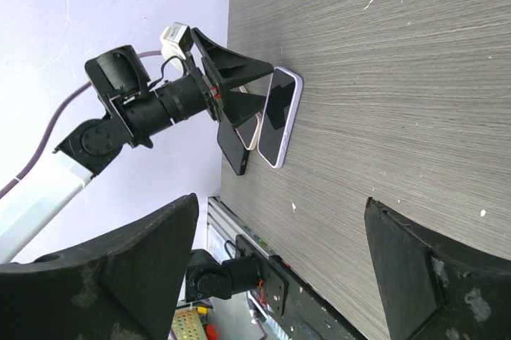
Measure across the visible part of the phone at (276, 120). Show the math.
Real size ~ 15.3 cm
Edges: (267, 161), (289, 70)
Apparent size = sqrt((289 - 267)**2 + (161 - 70)**2) = 94 px
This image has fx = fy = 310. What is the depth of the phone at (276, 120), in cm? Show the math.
Distance = focal length * real size / apparent size = 310 * 15.3 / 94 = 50.5 cm
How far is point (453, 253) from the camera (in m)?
0.080
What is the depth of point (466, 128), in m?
0.252
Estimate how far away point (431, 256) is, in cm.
8.1
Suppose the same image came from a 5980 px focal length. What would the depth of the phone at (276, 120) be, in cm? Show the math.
Distance = focal length * real size / apparent size = 5980 * 15.3 / 94 = 973.3 cm
